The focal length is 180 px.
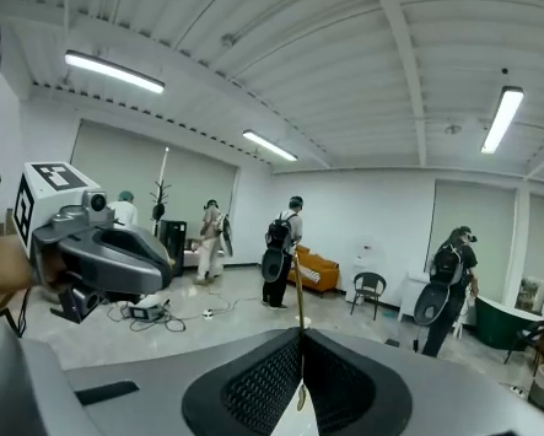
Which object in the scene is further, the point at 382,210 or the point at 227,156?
the point at 227,156

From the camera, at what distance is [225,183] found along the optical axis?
4232 millimetres

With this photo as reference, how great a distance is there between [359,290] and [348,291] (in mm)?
497

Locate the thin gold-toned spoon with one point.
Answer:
(301, 316)

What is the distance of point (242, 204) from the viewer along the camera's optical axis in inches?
176.27

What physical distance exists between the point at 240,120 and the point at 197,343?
307.3cm

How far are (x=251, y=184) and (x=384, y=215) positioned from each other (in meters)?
3.10

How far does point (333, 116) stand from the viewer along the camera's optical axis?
7.488 feet

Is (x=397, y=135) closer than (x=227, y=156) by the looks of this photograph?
Yes

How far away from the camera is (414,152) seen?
2.48 metres

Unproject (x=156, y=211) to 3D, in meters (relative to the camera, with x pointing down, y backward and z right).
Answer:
(-0.129, -2.962, -1.943)

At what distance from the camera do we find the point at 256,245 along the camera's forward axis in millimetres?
4787

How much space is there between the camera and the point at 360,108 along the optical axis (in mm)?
1959

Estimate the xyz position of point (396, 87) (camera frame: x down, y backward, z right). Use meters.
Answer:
(-1.368, -1.429, 1.185)

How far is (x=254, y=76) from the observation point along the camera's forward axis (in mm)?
1846

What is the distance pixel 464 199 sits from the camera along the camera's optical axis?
2.13 meters

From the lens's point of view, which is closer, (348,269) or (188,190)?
(348,269)

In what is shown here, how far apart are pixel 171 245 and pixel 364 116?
3.57m
